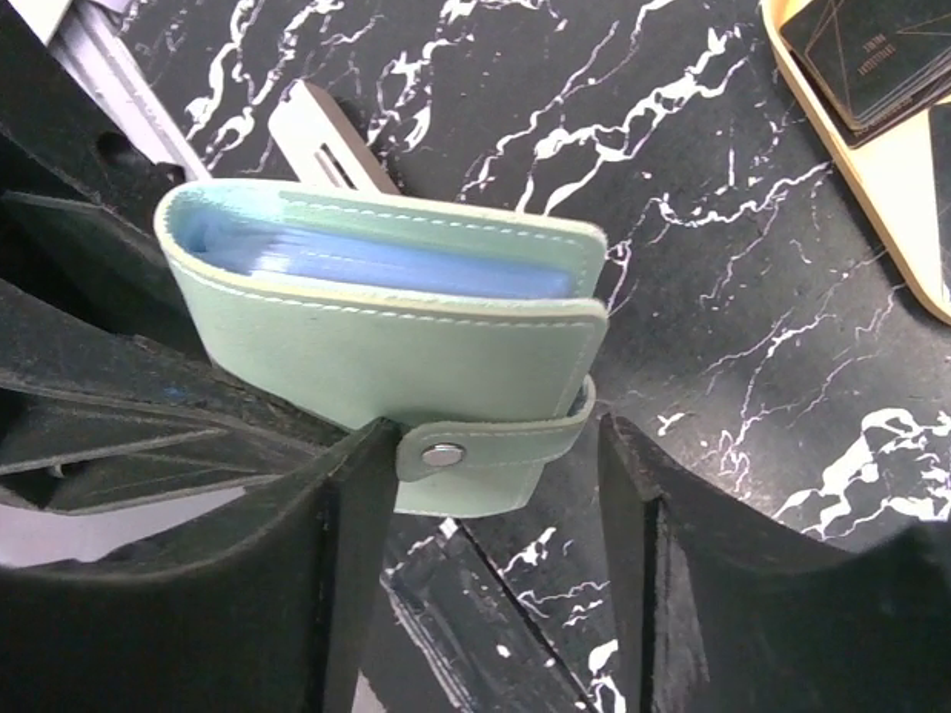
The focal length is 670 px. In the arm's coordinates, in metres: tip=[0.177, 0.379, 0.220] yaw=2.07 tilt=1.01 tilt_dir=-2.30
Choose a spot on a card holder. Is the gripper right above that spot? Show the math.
Card holder: pixel (464, 363)
Spot straight below the gripper: (491, 429)
Offset right in the picture ≈ 0.009 m (measured parallel to the ground, though from here the point appears left of the landing spot)
Offset up in the picture ≈ 0.014 m
Picture right, in the arm's axes = (cos(yaw), sin(yaw)) = (cos(2.07), sin(2.07)) = (-0.479, 0.878)
Picture up, in the arm's axes = (-sin(yaw), cos(yaw)) = (-0.878, -0.479)
Move = offset right · picture right + offset up · picture up = 0.009 · (-0.479, 0.878) + 0.014 · (-0.878, -0.479) = (-0.017, 0.001) m
Goal = tip + move = (0.177, 0.379) + (-0.017, 0.001) = (0.160, 0.380) m
Length of the move = √((-0.017)² + 0.001²) = 0.017 m
Lined up (within 0.02 m)? 0.017 < 0.02, so yes
